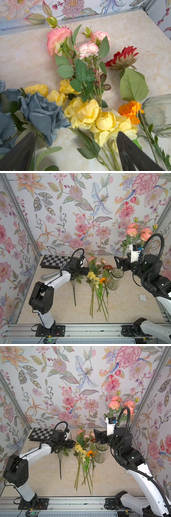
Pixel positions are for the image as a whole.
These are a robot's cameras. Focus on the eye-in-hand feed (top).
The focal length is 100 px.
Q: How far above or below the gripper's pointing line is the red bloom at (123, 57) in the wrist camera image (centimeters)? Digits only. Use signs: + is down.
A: -2.9
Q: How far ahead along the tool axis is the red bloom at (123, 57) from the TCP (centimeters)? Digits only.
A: 19.6
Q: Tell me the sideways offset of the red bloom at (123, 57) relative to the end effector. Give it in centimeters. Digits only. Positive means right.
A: +12.5
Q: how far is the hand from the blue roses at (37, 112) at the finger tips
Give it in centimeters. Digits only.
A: 7.1
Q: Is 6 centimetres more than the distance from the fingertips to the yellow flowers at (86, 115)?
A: Nope.
